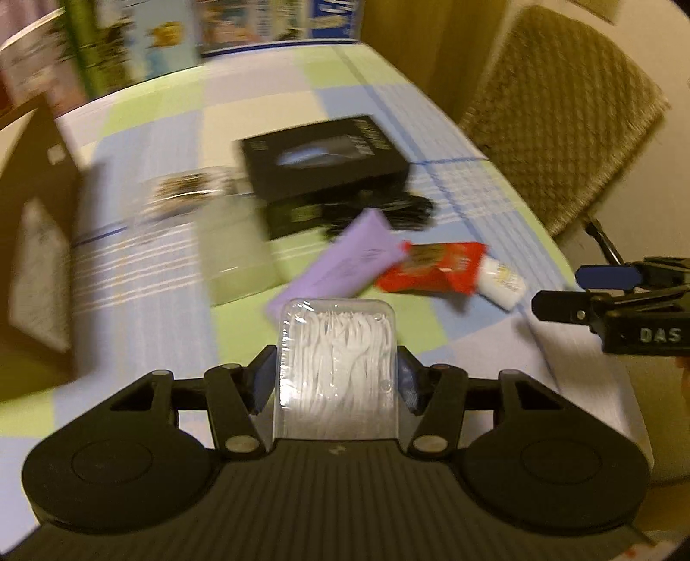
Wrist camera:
Input: what is distance between the black box near [323, 160] and the purple tube near [345, 263]
Give it in cm. Leave out the unit.
Output: 8.2
Input: Could you work out the distance between the red packet near [435, 265] and the quilted chair near [560, 112]? Give it in cm. Leave out the unit.
Output: 62.8
Input: From the camera, how far is the black box near [323, 160]? Give it in cm. Leave out the unit.
Output: 22.9
Input: Camera distance of the red packet near [435, 265]? Give it in cm. Leave out the unit.
Output: 19.5
